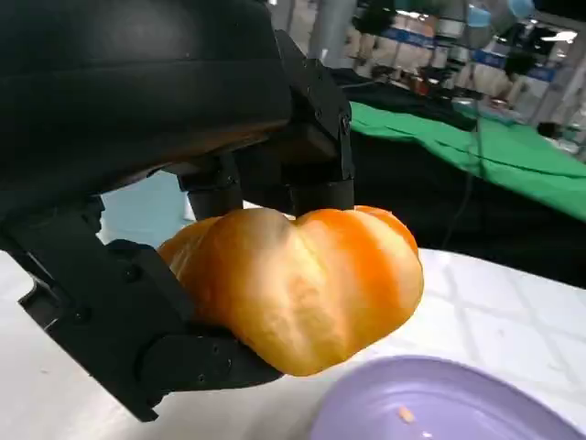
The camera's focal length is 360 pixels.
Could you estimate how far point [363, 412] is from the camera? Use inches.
8.5in

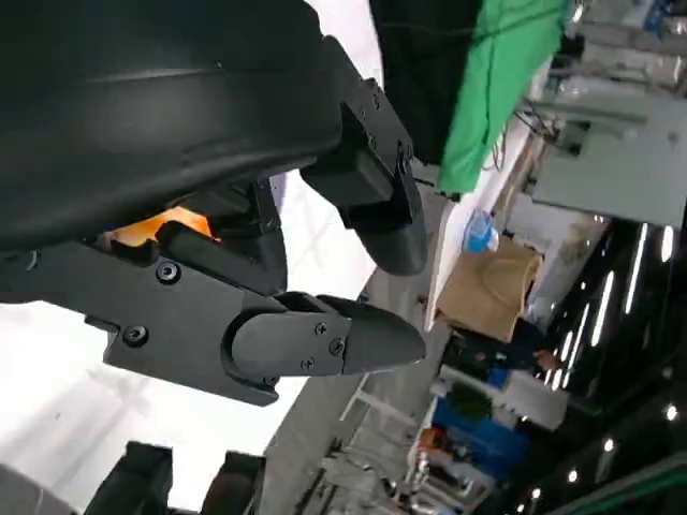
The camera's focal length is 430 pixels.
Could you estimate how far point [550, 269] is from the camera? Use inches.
210.8in

